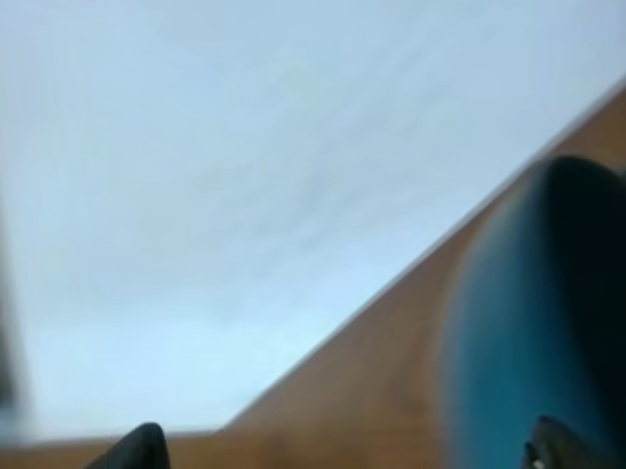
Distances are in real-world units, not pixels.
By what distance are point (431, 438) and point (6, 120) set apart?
41.0 centimetres

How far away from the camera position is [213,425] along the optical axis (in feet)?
3.85

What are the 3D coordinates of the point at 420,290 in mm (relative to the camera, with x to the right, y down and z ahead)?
(100, 53, 553)

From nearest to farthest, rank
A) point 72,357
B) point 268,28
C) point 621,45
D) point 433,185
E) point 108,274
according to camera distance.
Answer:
point 268,28
point 621,45
point 433,185
point 108,274
point 72,357

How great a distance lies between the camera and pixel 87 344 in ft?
2.22

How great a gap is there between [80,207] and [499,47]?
294mm

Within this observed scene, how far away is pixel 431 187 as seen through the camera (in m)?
0.45

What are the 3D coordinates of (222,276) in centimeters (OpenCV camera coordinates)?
(-8.2, 3.8, 55.1)

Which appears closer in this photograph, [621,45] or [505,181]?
[621,45]

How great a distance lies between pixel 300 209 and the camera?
0.46m

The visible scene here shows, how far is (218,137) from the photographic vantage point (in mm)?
370

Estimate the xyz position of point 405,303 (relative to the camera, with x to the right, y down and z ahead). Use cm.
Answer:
(9.0, 6.7, 57.7)

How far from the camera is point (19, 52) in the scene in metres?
0.30

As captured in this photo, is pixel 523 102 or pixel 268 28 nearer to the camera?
pixel 268 28

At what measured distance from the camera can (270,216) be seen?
18.19 inches

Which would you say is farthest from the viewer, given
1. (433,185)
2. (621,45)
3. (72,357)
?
(72,357)

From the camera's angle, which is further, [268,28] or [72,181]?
[72,181]

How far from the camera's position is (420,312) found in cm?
55.1

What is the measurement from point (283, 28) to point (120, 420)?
2.974 feet

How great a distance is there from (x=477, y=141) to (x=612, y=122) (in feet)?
0.28

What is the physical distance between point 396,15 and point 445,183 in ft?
0.58

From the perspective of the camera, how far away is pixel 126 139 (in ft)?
1.19

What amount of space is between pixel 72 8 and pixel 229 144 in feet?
0.40
